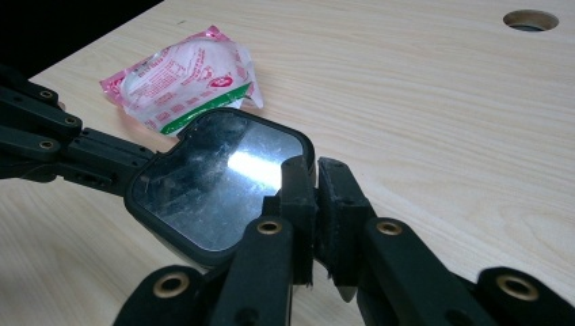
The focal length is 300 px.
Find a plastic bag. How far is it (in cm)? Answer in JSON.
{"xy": [194, 78], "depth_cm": 28.5}
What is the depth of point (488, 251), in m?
0.177
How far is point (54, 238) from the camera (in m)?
0.234
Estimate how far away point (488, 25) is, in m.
0.330
